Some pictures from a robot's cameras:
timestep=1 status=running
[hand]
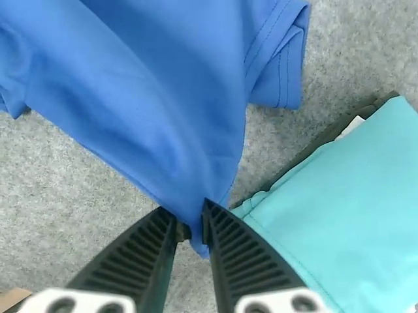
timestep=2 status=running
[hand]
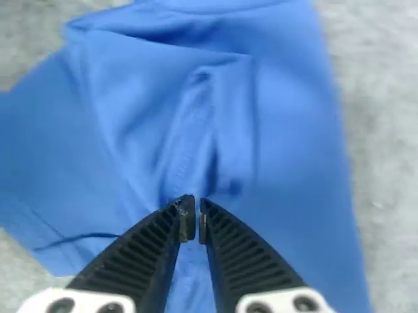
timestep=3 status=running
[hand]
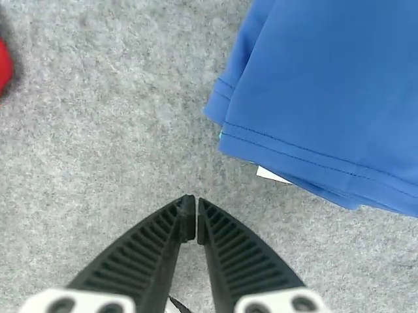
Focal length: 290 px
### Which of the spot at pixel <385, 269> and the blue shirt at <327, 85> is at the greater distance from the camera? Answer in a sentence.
In terms of distance to the camera, between the spot at pixel <385, 269> and the blue shirt at <327, 85> the larger belongs to the spot at pixel <385, 269>.

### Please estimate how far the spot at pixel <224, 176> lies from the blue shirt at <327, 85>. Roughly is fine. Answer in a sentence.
The estimated distance from the blue shirt at <327, 85> to the spot at pixel <224, 176> is 117 mm.

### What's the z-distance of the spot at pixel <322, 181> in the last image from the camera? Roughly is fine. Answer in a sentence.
Seen from the camera, the spot at pixel <322, 181> in the last image lies at a depth of 175 mm.

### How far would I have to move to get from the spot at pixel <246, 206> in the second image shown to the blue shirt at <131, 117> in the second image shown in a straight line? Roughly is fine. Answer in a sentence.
Measured in 3D, the distance from the spot at pixel <246, 206> in the second image shown to the blue shirt at <131, 117> in the second image shown is 76 mm.

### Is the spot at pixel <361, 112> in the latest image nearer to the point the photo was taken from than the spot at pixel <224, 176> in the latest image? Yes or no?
Yes

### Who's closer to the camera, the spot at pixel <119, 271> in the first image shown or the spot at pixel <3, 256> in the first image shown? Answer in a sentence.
Comparing the spot at pixel <119, 271> in the first image shown and the spot at pixel <3, 256> in the first image shown, the smaller distance from the camera belongs to the spot at pixel <119, 271> in the first image shown.

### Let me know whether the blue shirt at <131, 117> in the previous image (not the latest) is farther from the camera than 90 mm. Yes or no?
Yes

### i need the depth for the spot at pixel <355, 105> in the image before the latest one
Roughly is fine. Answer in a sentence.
The camera's distance to the spot at pixel <355, 105> in the image before the latest one comes out to 167 mm.

